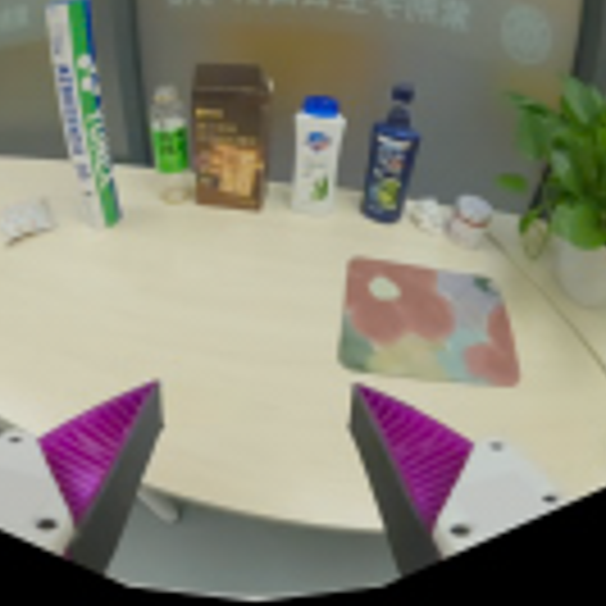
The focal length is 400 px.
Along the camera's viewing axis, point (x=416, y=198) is 86.8 cm out.
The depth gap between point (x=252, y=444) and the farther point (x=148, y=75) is 30.9 cm.
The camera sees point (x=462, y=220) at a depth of 63.5 cm.
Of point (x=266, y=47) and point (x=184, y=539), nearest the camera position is point (x=266, y=47).
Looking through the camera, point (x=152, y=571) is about 87.6 cm away.
